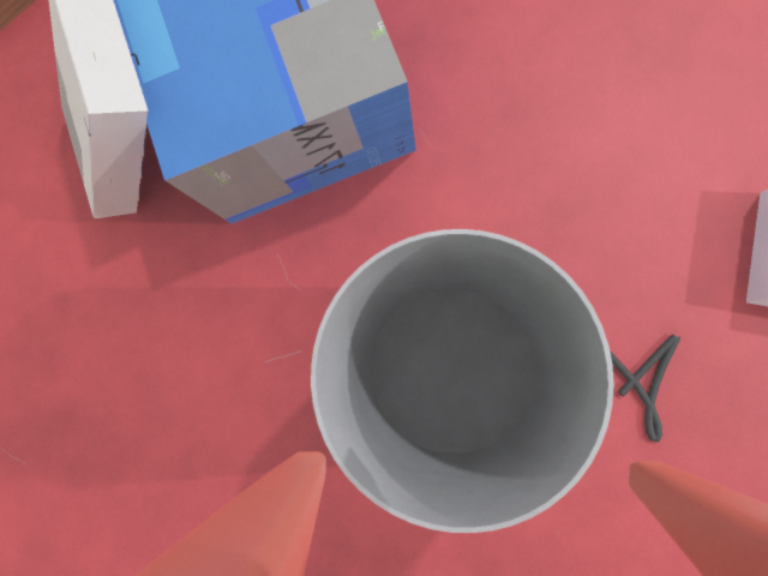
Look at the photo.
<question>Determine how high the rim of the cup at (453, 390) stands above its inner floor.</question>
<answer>11 cm</answer>
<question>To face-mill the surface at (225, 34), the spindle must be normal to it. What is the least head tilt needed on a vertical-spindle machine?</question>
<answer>0 deg</answer>
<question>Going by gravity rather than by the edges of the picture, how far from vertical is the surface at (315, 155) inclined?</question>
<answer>0 deg</answer>
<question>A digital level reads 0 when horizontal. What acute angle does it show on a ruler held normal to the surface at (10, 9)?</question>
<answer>0 deg</answer>
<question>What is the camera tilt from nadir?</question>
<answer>10 deg</answer>
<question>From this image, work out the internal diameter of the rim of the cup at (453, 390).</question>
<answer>8 cm</answer>
